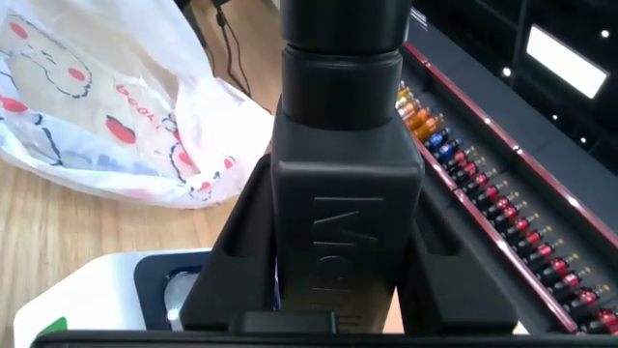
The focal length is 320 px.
What's the distance from my viewpoint to point column 499, row 299? Say it as you would aloud.
sixty-eight millimetres
Point column 28, row 271 is how far from the camera? Say it as you would aloud.
one hundred forty millimetres
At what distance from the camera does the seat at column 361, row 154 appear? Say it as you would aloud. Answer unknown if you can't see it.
unknown
I'd like the distance from the camera to the dark bottle at column 339, row 222. Say it as you would aloud. Answer unknown if you can't see it.
seventy-eight millimetres
